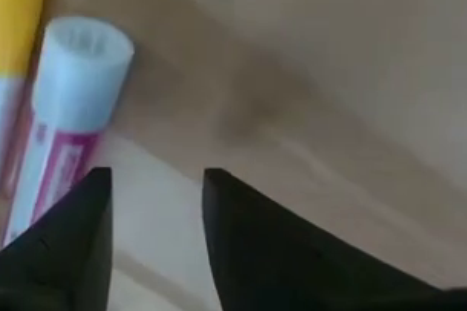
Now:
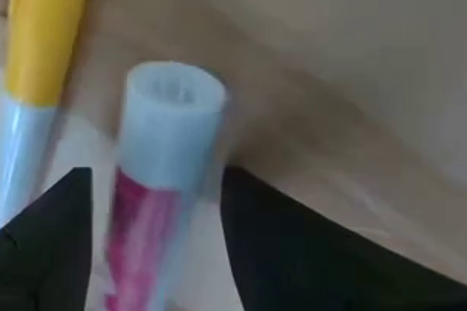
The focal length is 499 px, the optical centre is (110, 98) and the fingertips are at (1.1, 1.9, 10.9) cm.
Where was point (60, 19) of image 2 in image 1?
out of view
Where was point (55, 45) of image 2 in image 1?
[21, 18]
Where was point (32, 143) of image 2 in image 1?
[3, 113]
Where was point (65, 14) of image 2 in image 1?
out of view
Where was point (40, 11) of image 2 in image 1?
out of view
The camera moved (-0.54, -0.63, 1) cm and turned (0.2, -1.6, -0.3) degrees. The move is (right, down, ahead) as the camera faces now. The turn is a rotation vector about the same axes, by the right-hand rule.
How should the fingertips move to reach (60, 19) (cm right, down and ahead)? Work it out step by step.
Same point in image 1: out of view, so can't triangulate
Depth by eye ~ 9.3 cm
Right of the camera = (x - centre x) * depth / focal length = (60 - 110) * 9.3 / 499 = -0.9 cm
Down from the camera = (y - centre y) * depth / focal length = (19 - 98) * 9.3 / 499 = -1.5 cm
From the fingertips = (right, down, depth) - fingertips = (-0.9, -1.5, 9.3) - (1.1, 1.9, 10.9) = (-2.0, -3.4, -1.6) cm
Between the fingers? no
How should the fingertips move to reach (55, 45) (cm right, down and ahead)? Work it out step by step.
Same point in image 1: (21, 18)
Lens distortion: small
Without the rotation = (21, 18) rotated by (-0.2, 1.6, 0.3) degrees = (36, 20)
Shift in y = 20 - 45 = -25 px
Pixels from centre = 20 - 98 = -78 px
Depth = (focal length * move down - pixels from centre * move ahead) / shift = (499 * (-0.63) - (-78) * 1) / (-25) = (-314.37 - (-78)) / (-25) = -236.37 / (-25) = 9.5 cm
Right of the camera = (x - centre x) * depth / focal length = (55 - 110) * 9.5 / 499 = -1.0 cm
Down from the camera = (y - centre y) * depth / focal length = (45 - 98) * 9.5 / 499 = -1.0 cm
From the fingertips = (right, down, depth) - fingertips = (-1.0, -1.0, 9.5) - (1.1, 1.9, 10.9) = (-2.1, -2.9, -1.4) cm
Between the fingers? no
